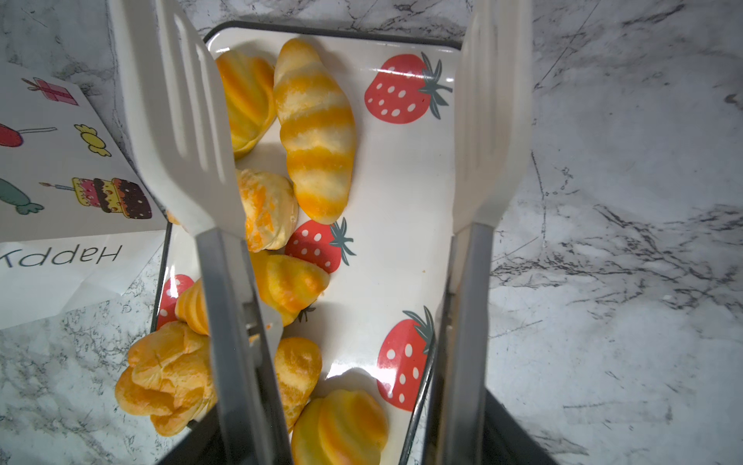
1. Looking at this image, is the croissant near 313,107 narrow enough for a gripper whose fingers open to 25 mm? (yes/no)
No
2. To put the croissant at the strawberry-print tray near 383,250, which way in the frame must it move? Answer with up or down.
Down
